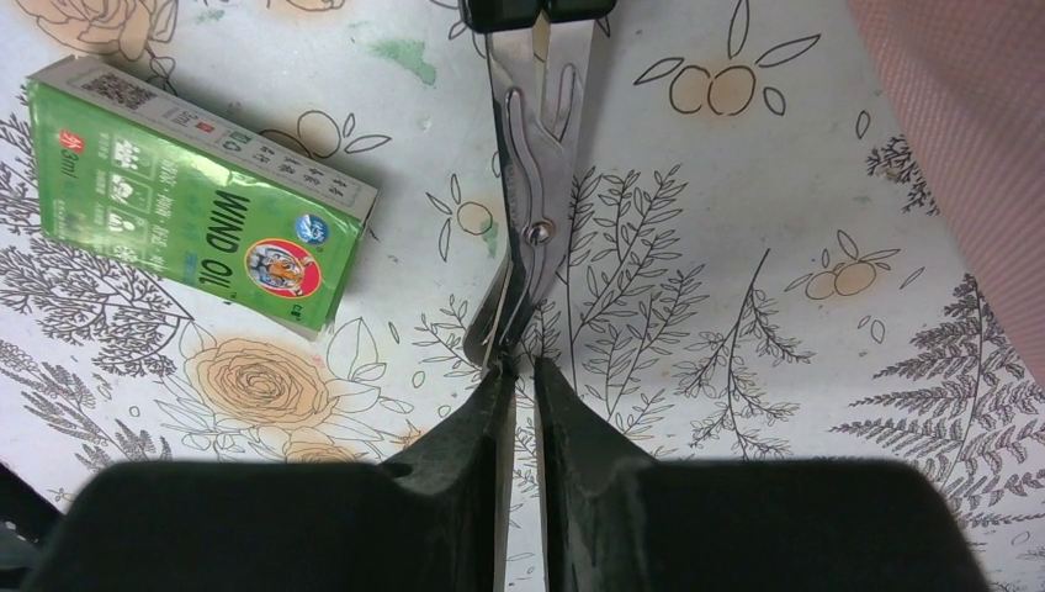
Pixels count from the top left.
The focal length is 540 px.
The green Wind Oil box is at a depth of 9.8 cm.
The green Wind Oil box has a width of 3.4 cm.
